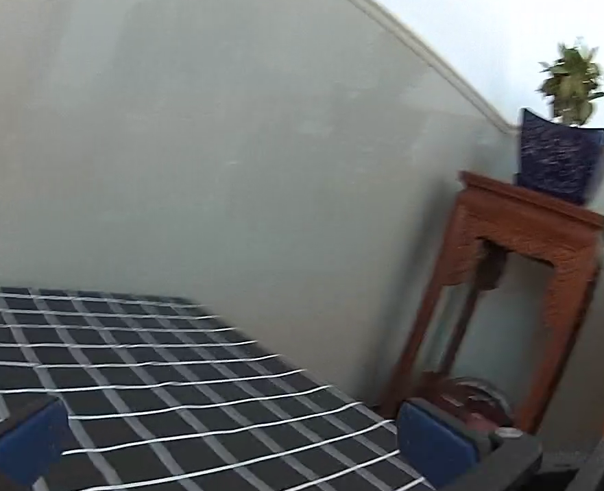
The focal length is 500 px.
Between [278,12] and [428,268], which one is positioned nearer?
[278,12]

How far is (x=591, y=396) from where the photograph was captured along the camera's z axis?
101.8 centimetres

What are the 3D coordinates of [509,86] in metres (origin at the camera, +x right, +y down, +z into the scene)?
(0.581, -0.440, 1.284)

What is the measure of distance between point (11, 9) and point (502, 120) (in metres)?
1.190

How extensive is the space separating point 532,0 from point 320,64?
965 mm

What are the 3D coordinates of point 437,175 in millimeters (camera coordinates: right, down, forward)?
(301, -154, 1092)

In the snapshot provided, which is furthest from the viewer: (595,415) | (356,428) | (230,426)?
(595,415)

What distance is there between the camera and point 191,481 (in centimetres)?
28.0

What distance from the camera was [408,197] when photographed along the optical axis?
102.5cm

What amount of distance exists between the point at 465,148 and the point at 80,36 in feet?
3.006

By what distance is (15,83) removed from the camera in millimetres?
453

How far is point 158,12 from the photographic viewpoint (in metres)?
0.550

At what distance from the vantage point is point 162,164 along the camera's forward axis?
61.1 cm

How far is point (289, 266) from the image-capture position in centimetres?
82.2

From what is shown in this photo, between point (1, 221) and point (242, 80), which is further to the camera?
point (242, 80)

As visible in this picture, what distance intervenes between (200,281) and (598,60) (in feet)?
3.969

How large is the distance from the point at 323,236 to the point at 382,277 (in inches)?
8.65

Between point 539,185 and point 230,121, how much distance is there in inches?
24.09

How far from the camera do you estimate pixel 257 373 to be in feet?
1.607

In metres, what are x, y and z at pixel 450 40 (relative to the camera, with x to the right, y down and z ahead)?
(0.337, -0.450, 1.031)

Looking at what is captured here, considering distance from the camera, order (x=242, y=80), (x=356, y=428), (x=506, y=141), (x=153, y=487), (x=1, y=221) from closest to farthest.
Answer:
(x=153, y=487) → (x=356, y=428) → (x=1, y=221) → (x=242, y=80) → (x=506, y=141)

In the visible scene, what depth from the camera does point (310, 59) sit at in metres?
0.743

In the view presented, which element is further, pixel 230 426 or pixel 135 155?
pixel 135 155
